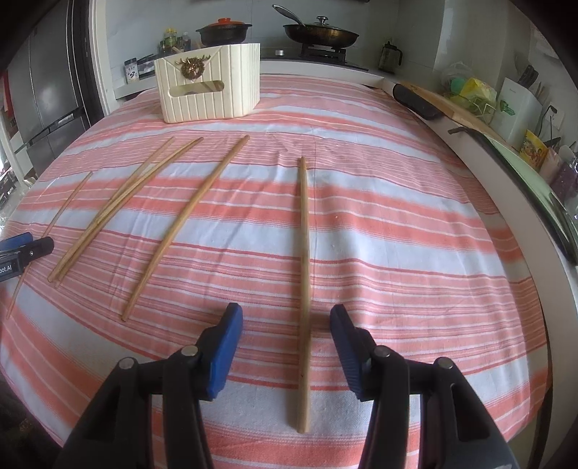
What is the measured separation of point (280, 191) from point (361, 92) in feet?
1.679

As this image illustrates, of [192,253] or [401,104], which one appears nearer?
[192,253]

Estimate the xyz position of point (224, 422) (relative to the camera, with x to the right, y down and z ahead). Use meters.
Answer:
(-0.031, 0.087, 0.084)

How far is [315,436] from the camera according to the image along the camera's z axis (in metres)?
0.081

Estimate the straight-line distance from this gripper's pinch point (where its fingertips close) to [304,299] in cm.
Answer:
1.3

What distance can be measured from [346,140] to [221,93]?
199 mm

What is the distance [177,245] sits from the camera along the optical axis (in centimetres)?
15.1

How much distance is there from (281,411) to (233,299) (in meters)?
0.071

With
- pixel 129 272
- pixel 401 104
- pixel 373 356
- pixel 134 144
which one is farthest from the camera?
pixel 401 104

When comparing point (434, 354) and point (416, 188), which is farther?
point (416, 188)

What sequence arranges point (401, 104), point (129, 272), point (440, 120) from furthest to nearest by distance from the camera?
point (401, 104)
point (440, 120)
point (129, 272)

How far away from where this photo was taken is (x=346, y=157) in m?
0.235

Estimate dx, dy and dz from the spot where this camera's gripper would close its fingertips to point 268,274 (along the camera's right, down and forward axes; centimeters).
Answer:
(-1.2, -2.0, 1.2)

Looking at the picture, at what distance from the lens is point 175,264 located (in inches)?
5.54

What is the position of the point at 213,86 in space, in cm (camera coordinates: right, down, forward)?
(-10.8, -24.5, 25.5)

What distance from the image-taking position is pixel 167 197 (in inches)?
7.17

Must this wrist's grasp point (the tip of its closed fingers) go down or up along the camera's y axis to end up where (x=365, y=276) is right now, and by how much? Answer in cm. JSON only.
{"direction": "up", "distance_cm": 1.9}

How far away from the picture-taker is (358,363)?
7.1 centimetres

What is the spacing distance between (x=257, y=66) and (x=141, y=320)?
400 millimetres

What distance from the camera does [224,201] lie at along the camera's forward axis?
0.592ft

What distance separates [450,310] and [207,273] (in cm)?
17.7

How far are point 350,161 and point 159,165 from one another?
21.9 cm

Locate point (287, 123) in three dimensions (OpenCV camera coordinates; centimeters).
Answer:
(0.3, -18.3, 28.5)

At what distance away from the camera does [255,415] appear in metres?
0.088

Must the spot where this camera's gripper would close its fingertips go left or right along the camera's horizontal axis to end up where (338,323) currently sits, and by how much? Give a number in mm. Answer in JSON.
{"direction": "right", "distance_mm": 25}

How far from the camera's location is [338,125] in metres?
0.293

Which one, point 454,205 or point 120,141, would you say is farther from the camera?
point 120,141
